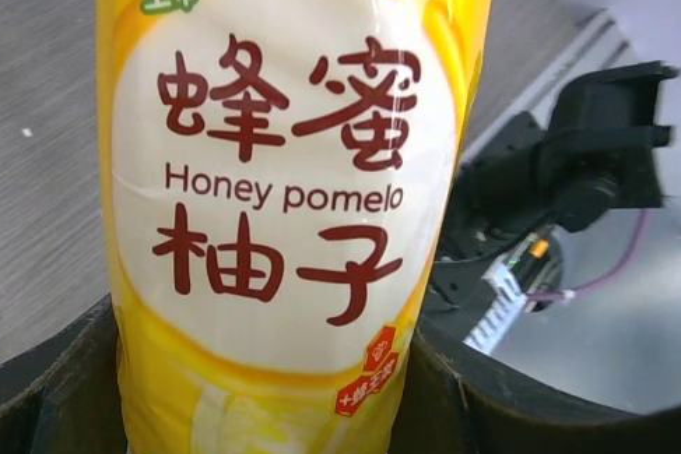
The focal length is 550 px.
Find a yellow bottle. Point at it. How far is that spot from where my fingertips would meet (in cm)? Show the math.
Where the fingertips would meet: at (257, 309), depth ≈ 14.9 cm
Yellow bottle: at (288, 46), depth ≈ 6.7 cm
Forward = object depth - fingertip depth = 6.7 - 14.9 = -8.2 cm
Right of the fingertips ≈ 0.6 cm
Down from the fingertips ≈ -4.2 cm
Straight-line distance = √(forward² + right² + down²) = √((-8.2)² + 0.6² + (-4.2)²) = 9.2 cm
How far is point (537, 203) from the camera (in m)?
0.380
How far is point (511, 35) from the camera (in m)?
0.521
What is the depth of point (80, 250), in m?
0.313
